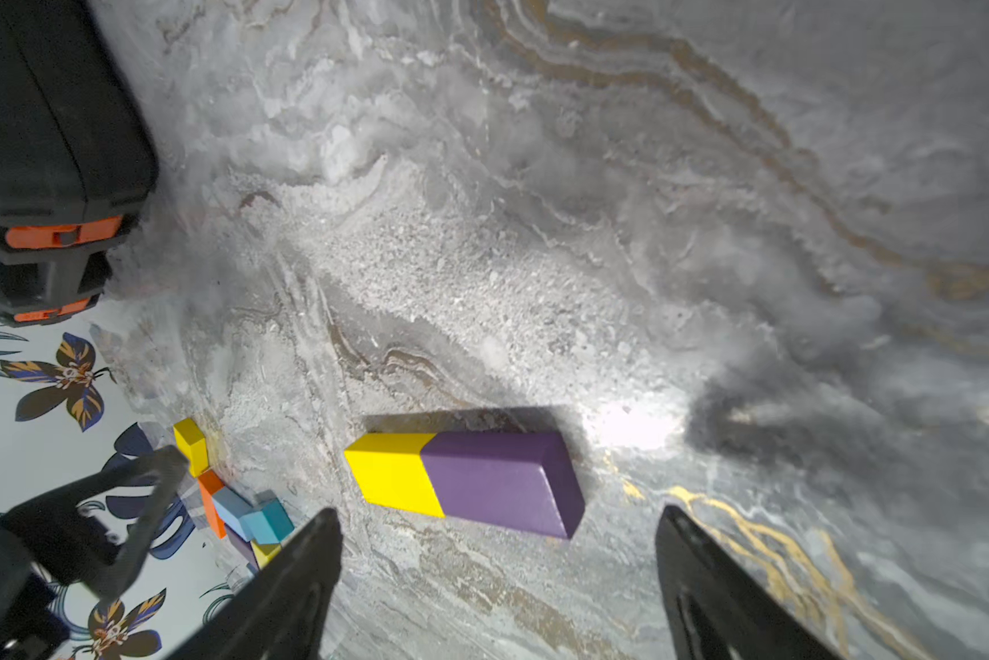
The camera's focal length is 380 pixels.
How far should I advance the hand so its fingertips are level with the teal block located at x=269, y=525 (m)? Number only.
0.145
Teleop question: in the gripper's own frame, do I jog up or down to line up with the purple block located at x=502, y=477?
down
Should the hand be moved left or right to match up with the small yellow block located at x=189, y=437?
left
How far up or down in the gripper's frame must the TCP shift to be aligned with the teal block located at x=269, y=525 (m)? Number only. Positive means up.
-0.199
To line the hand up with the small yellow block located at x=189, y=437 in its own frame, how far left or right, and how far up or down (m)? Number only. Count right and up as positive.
(-0.310, -0.185)
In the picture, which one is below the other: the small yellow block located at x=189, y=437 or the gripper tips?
The gripper tips.
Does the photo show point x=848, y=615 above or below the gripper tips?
Below.
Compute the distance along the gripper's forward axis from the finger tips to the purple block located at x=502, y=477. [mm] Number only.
33
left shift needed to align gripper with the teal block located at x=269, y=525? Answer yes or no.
Yes.
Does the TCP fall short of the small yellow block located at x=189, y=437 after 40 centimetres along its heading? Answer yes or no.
No.
